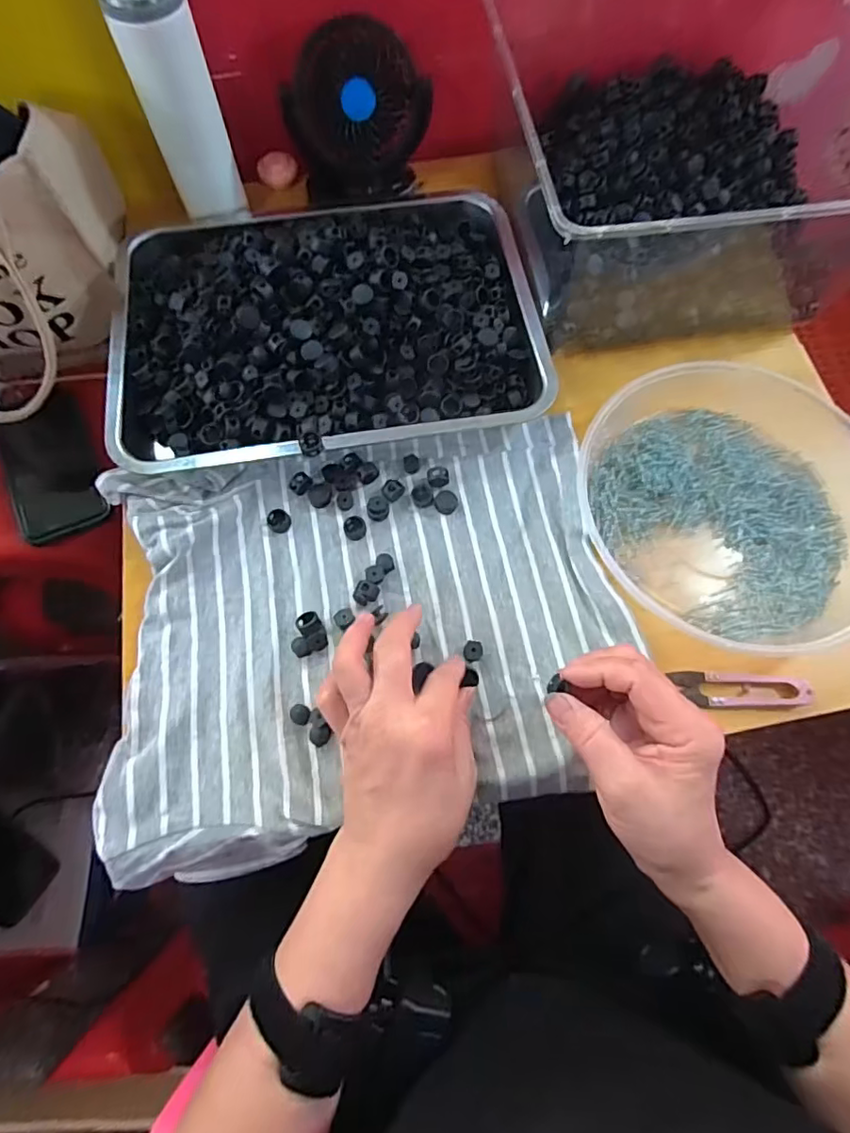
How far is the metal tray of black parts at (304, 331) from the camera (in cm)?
46.4
